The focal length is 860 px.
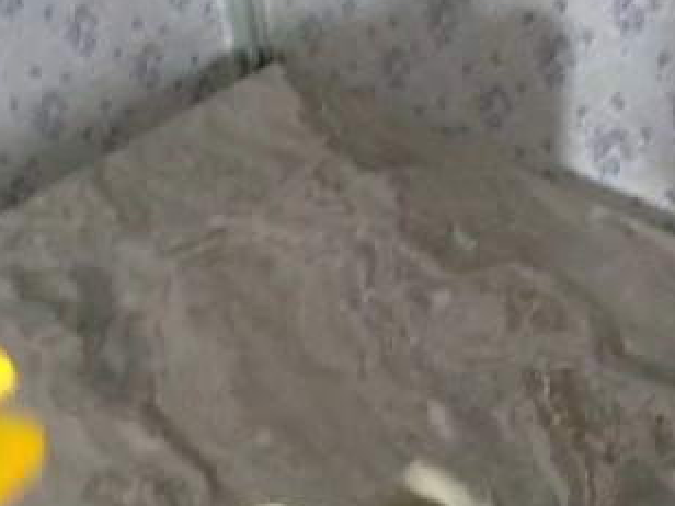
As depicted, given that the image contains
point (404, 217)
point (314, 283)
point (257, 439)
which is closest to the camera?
point (257, 439)

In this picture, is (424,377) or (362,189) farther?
(362,189)

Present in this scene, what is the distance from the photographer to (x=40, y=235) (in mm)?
728

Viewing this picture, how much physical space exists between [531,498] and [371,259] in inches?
9.33

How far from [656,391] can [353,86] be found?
0.46m

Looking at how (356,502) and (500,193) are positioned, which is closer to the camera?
(356,502)

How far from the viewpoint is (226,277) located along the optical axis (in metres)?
0.67

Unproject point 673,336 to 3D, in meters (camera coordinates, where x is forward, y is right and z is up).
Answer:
(0.586, 0.232, -0.058)

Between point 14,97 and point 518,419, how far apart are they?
1.771ft

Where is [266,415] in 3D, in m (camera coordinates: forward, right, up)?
(0.564, -0.047, -0.107)

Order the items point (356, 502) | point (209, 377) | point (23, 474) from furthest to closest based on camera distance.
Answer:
point (209, 377) > point (356, 502) > point (23, 474)

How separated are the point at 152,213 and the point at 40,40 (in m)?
0.20

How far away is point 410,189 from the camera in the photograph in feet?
2.40

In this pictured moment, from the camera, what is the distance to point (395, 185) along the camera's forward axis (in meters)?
0.74

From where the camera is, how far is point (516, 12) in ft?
2.26

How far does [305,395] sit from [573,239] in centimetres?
25.0

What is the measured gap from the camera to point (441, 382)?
57.3 cm

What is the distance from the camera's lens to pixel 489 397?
0.56 m

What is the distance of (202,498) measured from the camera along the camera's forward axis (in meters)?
0.52

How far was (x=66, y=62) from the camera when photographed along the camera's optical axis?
81.2 cm

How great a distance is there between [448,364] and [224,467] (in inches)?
6.49

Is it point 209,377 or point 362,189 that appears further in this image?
point 362,189

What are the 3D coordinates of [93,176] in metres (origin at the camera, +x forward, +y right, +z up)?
(0.790, -0.225, 0.070)
